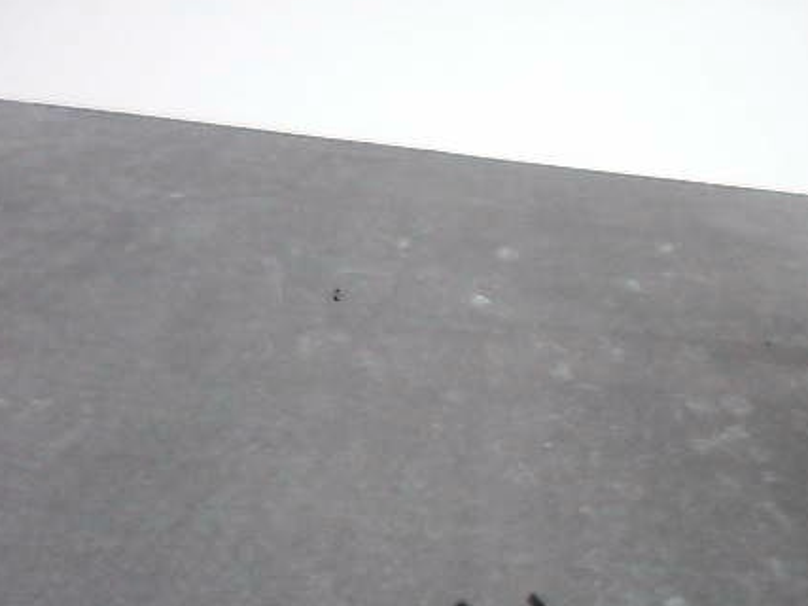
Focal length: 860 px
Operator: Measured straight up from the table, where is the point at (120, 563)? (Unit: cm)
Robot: About 0.0 centimeters.
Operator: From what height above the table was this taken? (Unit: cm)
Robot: About 20.4 centimeters.
